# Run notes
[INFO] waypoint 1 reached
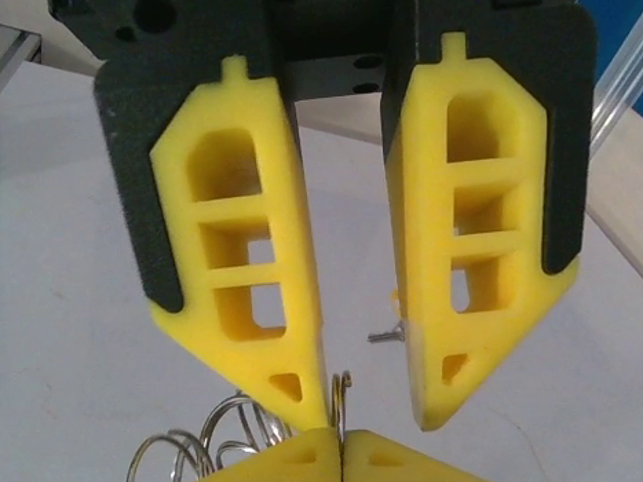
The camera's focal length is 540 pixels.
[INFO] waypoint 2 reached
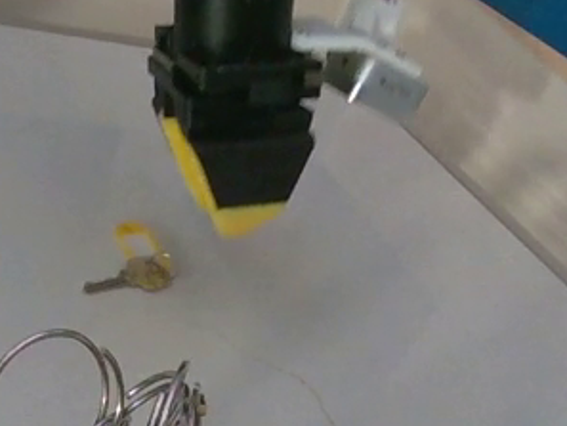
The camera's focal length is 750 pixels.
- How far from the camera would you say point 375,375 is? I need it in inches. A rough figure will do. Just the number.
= 17
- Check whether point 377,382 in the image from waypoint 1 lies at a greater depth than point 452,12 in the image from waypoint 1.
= Yes.
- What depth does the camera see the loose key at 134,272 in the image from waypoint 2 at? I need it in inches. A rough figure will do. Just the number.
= 16
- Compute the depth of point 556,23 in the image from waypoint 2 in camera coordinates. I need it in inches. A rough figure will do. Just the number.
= 27
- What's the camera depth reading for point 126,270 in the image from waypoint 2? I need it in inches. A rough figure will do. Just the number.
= 16
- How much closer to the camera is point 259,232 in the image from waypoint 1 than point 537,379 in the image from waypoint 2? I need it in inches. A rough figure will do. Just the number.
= 16
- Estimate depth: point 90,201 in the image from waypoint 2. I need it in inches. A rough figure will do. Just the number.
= 18
